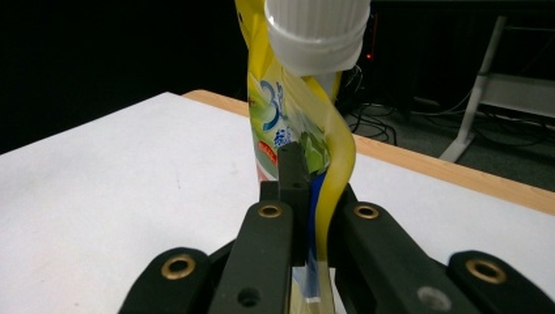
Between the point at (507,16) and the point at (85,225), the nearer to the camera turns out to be the point at (85,225).
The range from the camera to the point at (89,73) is 94 centimeters.
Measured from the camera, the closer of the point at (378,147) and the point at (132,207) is the point at (132,207).
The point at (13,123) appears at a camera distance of 79 centimeters.
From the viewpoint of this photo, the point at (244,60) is 156 centimeters away.
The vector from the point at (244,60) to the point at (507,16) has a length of 114 centimeters.
